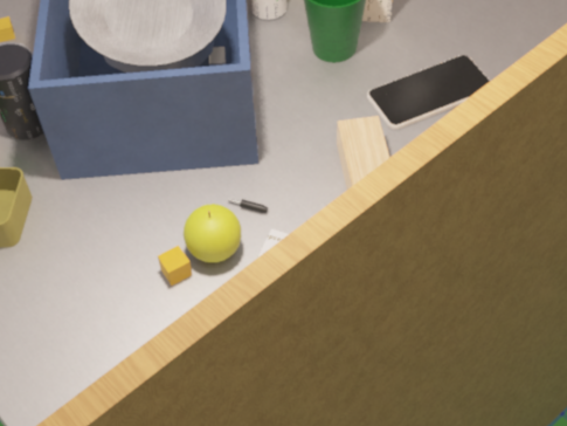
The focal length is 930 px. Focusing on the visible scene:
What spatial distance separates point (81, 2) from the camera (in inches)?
46.38

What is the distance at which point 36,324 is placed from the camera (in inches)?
42.42

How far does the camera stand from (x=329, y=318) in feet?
2.230

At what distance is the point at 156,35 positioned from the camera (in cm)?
118.1

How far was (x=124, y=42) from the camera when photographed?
3.840ft

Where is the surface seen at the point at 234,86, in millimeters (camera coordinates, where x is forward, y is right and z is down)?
(1096, -58, -149)

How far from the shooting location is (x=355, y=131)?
1176mm

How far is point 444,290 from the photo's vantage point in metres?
0.824

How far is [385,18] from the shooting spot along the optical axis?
1.359 metres

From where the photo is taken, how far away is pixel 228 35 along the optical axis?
1.358m
